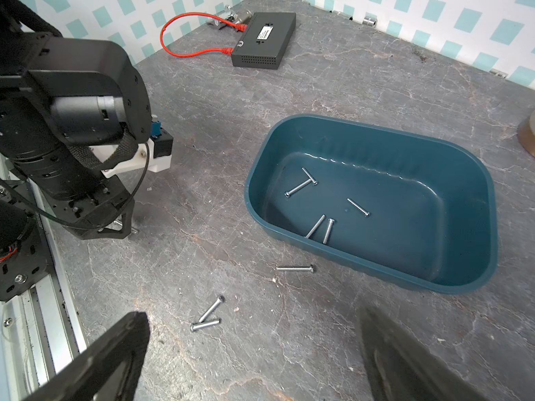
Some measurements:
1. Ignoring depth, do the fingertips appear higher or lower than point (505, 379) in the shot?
higher
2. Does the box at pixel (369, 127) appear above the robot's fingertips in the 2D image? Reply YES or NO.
YES
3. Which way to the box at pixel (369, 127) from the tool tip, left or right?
right
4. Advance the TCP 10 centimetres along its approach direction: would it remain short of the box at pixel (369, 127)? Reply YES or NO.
YES
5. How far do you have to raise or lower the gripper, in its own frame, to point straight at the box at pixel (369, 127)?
up by 3.2 centimetres
